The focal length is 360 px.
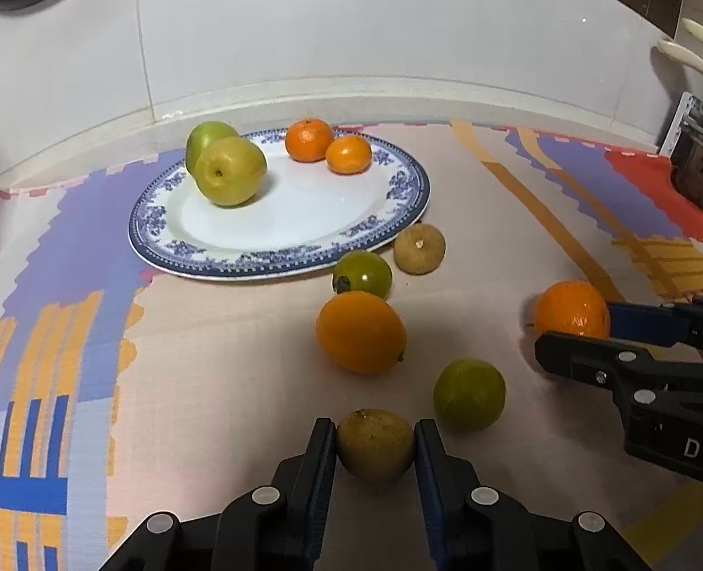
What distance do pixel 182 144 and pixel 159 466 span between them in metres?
0.311

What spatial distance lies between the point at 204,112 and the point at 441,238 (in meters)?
0.272

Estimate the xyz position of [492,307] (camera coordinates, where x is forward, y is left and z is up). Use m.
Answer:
(0.179, -0.075, -0.011)

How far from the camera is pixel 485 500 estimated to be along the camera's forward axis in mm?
65

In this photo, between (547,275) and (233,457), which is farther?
(547,275)

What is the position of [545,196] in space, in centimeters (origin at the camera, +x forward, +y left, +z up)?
(27.8, -16.9, 8.5)

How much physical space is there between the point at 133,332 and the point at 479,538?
182 millimetres

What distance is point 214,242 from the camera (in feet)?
0.696

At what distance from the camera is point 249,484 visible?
113 millimetres

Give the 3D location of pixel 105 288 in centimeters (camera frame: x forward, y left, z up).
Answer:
(19.0, 15.7, 0.5)

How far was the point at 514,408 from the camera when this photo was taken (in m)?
0.136

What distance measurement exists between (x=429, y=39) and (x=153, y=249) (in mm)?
324

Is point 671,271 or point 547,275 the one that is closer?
point 547,275

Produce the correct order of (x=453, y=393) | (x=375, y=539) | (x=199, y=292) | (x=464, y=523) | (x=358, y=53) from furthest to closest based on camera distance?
(x=358, y=53)
(x=199, y=292)
(x=453, y=393)
(x=375, y=539)
(x=464, y=523)

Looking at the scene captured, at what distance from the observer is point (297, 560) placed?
0.183ft

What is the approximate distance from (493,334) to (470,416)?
0.061m

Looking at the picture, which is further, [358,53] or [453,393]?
[358,53]

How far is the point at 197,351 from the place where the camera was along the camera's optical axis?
0.513 feet

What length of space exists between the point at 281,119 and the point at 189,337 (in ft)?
0.832

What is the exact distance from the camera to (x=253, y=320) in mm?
170

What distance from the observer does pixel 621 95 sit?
1.154 ft

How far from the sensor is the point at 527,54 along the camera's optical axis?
0.317 meters

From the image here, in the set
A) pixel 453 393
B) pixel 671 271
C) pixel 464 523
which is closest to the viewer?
pixel 464 523
